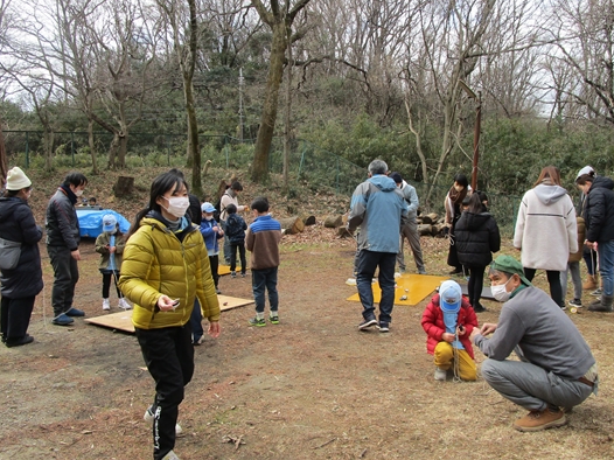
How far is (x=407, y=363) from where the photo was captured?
5.23 metres

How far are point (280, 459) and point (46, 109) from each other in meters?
22.6

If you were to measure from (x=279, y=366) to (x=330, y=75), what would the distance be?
2604cm

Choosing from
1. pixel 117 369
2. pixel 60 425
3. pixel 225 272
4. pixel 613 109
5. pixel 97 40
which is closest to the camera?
pixel 60 425

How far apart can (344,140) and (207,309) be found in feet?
62.0

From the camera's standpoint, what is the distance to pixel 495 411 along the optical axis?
160 inches

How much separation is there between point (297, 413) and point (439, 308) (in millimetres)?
1491

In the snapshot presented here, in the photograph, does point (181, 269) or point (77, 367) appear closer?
point (181, 269)

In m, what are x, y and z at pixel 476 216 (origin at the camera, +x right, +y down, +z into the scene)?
(2.10, -0.17, 6.66)

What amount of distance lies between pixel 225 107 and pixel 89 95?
9404 millimetres

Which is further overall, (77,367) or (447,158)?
(447,158)

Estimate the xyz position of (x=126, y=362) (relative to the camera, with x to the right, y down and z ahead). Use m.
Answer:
(-1.78, 1.31, 5.43)

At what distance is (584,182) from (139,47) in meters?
24.3

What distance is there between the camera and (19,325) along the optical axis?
595 centimetres

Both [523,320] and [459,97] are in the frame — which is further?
[459,97]

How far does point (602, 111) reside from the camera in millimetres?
22834

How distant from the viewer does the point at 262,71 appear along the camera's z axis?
31297mm

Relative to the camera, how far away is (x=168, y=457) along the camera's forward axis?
3.30 m

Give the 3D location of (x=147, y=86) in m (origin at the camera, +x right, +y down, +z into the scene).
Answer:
(-7.08, -6.36, 24.05)

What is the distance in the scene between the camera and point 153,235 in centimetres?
324

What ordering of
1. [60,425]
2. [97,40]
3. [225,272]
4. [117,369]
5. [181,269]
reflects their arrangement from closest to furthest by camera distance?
[181,269] → [60,425] → [117,369] → [225,272] → [97,40]

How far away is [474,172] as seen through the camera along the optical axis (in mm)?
10924

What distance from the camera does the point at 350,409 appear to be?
13.9 feet
